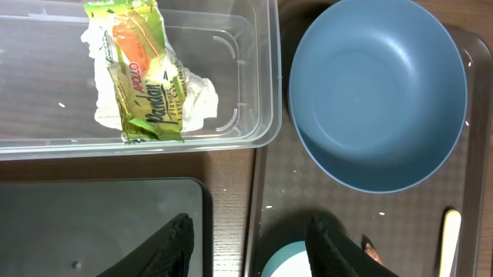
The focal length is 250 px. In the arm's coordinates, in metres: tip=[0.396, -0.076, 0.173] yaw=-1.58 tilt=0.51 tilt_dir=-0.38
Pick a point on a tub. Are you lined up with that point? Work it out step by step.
Tub: at (265, 115)
Going straight down, the gripper lands at: (214, 171)
Gap right in the picture ≈ 0.030 m
Gap up in the picture ≈ 0.051 m
Picture right, in the arm's axes = (cos(yaw), sin(yaw)) = (cos(-1.58), sin(-1.58)) = (-0.009, -1.000)
Picture up, in the arm's axes = (-sin(yaw), cos(yaw)) = (1.000, -0.009)
Move = gap right × picture right + gap up × picture up = 0.030 × (-0.009, -1.000) + 0.051 × (1.000, -0.009) = (0.051, -0.030) m
Target = tip + move = (0.396, -0.076) + (0.051, -0.030) = (0.447, -0.106) m
Length of the move = √(0.051² + (-0.030)²) = 0.059 m
Lined up (within 0.02 m)? 0.059 ≥ 0.02, so no
